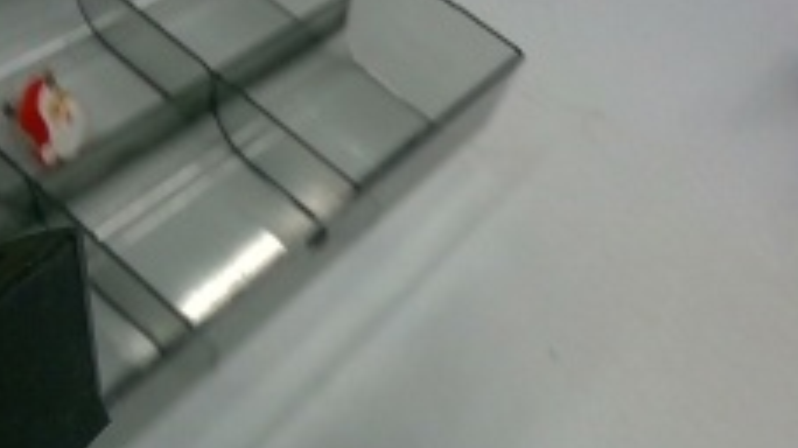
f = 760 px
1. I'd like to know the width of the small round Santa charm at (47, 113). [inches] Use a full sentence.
The small round Santa charm at (47, 113) is approximately 0.6 inches in width.
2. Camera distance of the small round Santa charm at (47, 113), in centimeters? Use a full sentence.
The camera is separated from the small round Santa charm at (47, 113) by 19.7 centimeters.
